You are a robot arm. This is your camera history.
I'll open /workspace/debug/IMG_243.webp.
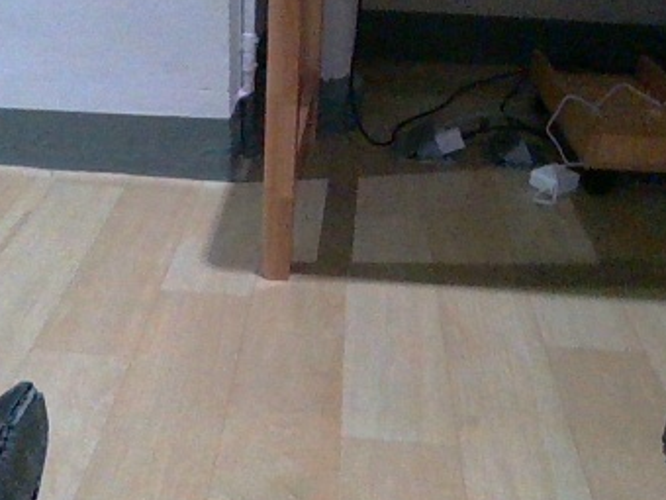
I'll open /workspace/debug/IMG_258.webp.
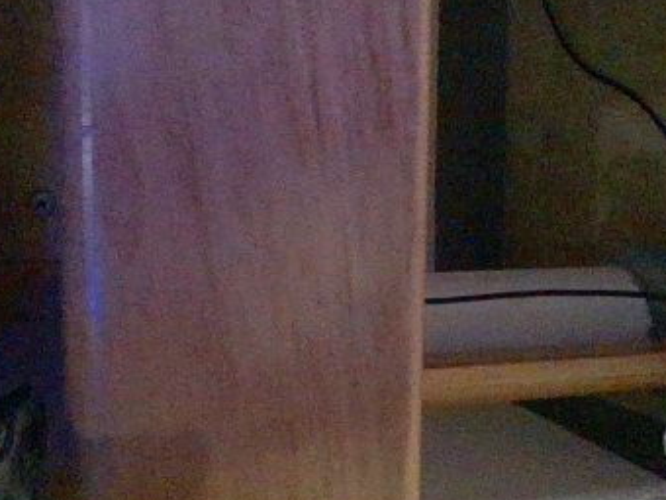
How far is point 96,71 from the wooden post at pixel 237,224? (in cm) 2.2 centimeters.
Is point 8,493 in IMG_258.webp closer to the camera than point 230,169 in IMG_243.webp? Yes.
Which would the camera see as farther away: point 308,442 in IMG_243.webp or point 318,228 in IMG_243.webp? Point 318,228 in IMG_243.webp.
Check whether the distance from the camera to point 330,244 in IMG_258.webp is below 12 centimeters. Yes.
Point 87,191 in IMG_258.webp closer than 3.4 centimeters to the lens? No.
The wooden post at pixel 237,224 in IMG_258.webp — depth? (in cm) 8.7 centimeters.
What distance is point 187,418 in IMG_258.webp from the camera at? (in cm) 8.8 centimeters.
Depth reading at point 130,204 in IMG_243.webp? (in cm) 117.7 centimeters.
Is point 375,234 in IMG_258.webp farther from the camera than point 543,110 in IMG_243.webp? No.
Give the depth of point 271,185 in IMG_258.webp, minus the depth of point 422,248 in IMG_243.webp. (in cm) -105.4 centimeters.
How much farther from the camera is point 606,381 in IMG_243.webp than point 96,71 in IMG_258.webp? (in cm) 83.3 centimeters.
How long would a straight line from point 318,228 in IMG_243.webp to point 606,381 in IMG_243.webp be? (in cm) 45.7 centimeters.
